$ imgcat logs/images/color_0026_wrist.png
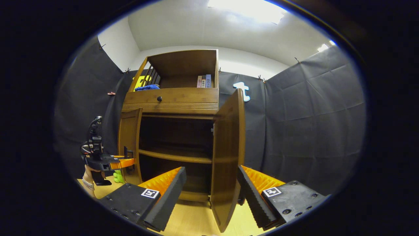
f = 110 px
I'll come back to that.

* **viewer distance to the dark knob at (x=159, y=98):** 18 inches
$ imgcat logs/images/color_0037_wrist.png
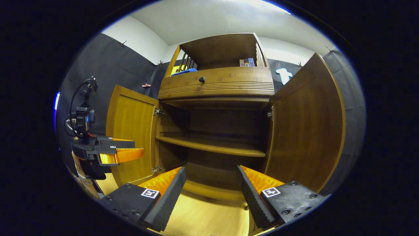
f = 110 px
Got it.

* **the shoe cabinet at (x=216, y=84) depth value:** 16 inches
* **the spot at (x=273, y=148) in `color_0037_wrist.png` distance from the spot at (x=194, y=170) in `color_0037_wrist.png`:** 23 inches
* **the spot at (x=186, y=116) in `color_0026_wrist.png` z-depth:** 18 inches
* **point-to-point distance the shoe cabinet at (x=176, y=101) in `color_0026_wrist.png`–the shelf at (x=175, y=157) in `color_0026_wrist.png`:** 12 inches
